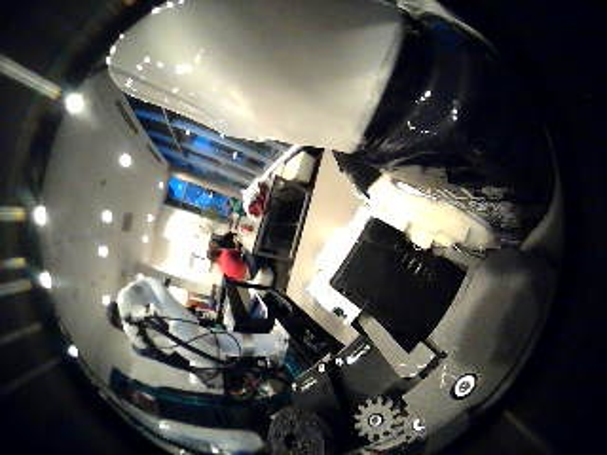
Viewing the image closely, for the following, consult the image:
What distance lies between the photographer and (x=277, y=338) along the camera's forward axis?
19.03 inches

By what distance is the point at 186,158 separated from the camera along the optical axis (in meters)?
3.932

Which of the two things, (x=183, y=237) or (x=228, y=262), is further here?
(x=183, y=237)

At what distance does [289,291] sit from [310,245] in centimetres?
25.7

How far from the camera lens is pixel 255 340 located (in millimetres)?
439

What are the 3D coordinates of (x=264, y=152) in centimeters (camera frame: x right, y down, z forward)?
(-104.7, -194.6, 358.9)

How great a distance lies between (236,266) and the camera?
1.897 m

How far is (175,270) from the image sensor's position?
417.4cm

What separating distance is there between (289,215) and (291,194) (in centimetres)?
48.9

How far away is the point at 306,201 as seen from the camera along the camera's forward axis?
1.869m

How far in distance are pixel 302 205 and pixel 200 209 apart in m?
5.433

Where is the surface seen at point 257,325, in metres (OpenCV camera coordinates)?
(-0.256, 0.560, 0.673)

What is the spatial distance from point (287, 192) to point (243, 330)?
8.555ft

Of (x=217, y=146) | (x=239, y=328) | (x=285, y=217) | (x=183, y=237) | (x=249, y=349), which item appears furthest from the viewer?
(x=183, y=237)

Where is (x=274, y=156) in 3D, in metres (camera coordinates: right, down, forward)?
(-0.803, -1.873, 3.706)

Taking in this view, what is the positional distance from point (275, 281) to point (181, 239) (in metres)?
5.050

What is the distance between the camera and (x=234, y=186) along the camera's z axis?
547.0 centimetres

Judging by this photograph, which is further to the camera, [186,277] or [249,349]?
[186,277]

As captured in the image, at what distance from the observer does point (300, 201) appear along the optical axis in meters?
2.320

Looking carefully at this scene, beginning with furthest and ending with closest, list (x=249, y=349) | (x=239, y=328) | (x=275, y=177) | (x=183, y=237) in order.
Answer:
(x=183, y=237)
(x=275, y=177)
(x=239, y=328)
(x=249, y=349)

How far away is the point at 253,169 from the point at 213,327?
4.533 m

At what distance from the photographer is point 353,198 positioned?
20.45 inches

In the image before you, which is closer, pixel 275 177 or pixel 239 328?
pixel 239 328
